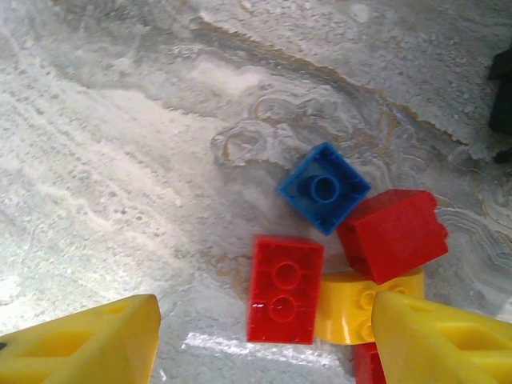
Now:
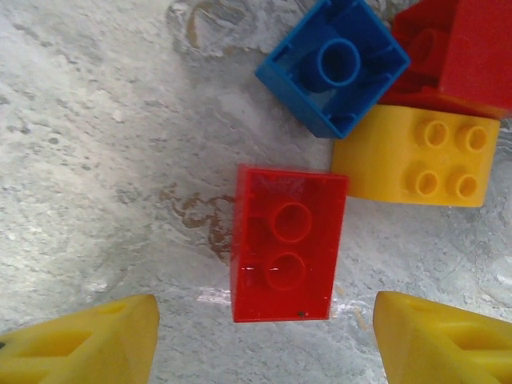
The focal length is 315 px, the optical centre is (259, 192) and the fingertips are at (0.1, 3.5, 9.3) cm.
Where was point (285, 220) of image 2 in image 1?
[283, 274]
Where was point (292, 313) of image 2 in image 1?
[287, 338]
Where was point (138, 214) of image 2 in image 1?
[186, 266]
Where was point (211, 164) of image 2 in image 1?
[236, 233]
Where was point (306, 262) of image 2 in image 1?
[296, 302]
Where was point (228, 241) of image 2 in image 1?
[245, 286]
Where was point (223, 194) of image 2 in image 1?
[243, 254]
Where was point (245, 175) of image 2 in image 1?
[256, 241]
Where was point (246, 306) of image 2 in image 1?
[255, 331]
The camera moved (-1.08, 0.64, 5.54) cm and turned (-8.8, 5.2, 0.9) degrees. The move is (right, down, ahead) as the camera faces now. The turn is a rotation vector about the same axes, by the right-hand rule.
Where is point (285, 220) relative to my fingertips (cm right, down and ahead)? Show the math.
In image 1: (283, 274)
Lens distortion: small
With the camera's turn undone = (283, 274) rotated by (8.8, -5.2, -0.9) degrees = (255, 224)
Shift in x = 255 − 285 = -30 px
Pixels from centre = 255 − 259 = -4 px
Depth = (focal length × move right − pixels from centre × move ahead) / shift = (315 × (-1.08) − (-4) × 5.54) / (-30) = (-340.2 − (-22.16)) / (-30) = -318.04 / (-30) = 10.6 cm
Right of the camera = (x − centre x) × depth / focal length = (285 − 259) × 10.6 / 315 = 0.9 cm
Down from the camera = (y − centre y) × depth / focal length = (220 − 192) × 10.6 / 315 = 0.9 cm
Offset = (right, down, depth) − fingertips = (0.9, 0.9, 10.6) − (0.1, 3.5, 9.3) = (0.8, -2.6, 1.3) cm
Between the fingers? no
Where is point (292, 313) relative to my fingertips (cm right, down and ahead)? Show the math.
In image 1: (287, 338)
Lens distortion: small
With the camera's turn undone = (287, 338) rotated by (8.8, -5.2, -0.9) degrees = (259, 282)
Shift in x = 259 − 292 = -33 px
Pixels from centre = 259 − 259 = 0 px
Depth = (focal length × move right − pixels from centre × move ahead) / shift = (315 × (-1.08) − 0 × 5.54) / (-33) = (-340.2 − 0) / (-33) = -340.2 / (-33) = 10.3 cm
Right of the camera = (x − centre x) × depth / focal length = (292 − 259) × 10.3 / 315 = 1.1 cm
Down from the camera = (y − centre y) × depth / focal length = (313 − 192) × 10.3 / 315 = 4.0 cm
Offset = (right, down, depth) − fingertips = (1.1, 4.0, 10.3) − (0.1, 3.5, 9.3) = (1.0, 0.5, 1.0) cm
Between the fingers? maybe
